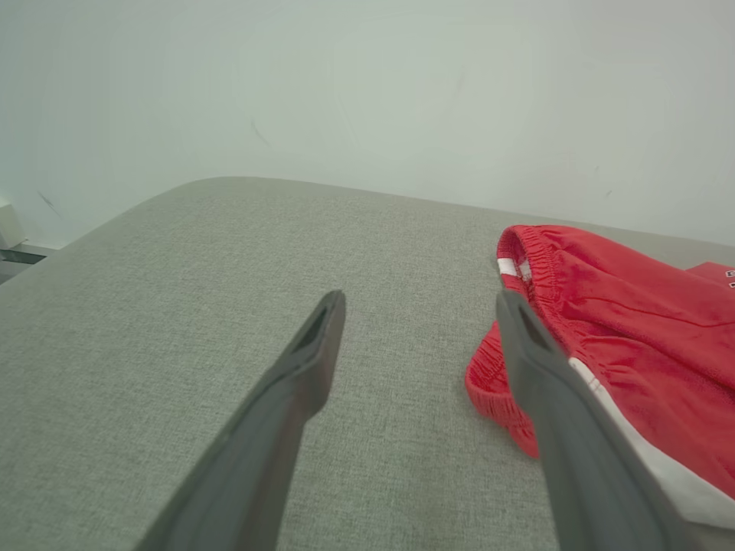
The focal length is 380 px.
(1) Which of these two is further from the camera: the surface at (x=525, y=184), the surface at (x=49, y=203)?
Solution: the surface at (x=49, y=203)
(2) how far apart the surface at (x=49, y=203) and the elastic waistband seen at (x=530, y=259)
A rough figure will do. Say it as you would aloud.
Solution: thirty-five inches
(3) Straight-line distance, the surface at (x=246, y=239) to the surface at (x=525, y=184)? A rough figure will do. Say it as you would aloud.
Solution: eighteen inches
(4) I'd like the distance from the camera to the surface at (x=161, y=255). A rough figure will do. Say it as you would aloud.
Solution: thirteen inches
